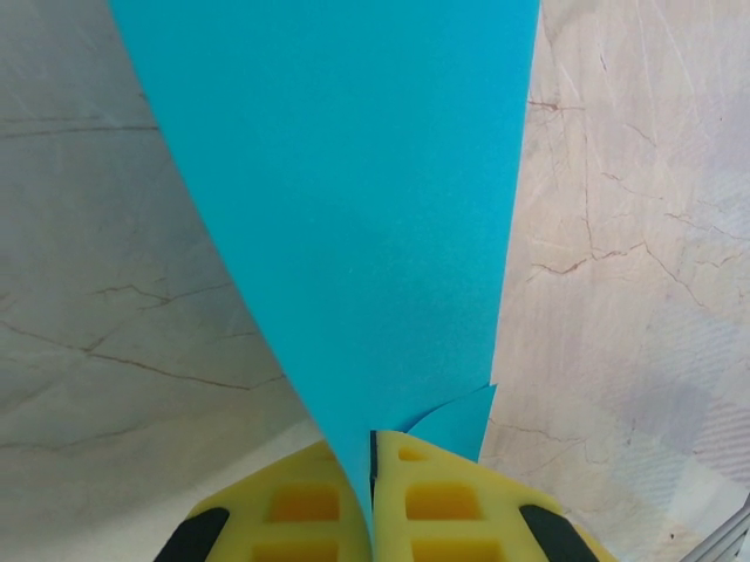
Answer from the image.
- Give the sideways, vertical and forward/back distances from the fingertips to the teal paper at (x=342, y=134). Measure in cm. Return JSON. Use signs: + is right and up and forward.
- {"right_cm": -0.6, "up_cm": 5.9, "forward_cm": 2.4}
